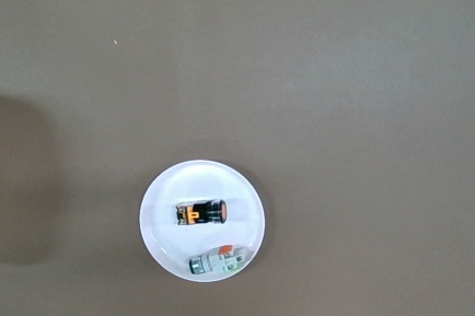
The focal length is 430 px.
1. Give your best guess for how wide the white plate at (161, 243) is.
18.6 centimeters
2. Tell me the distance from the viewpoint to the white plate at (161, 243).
64.1 centimeters or so.
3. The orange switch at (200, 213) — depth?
It's roughly 61.9 centimeters from the lens.
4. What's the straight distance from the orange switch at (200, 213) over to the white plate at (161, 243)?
8.0 centimeters
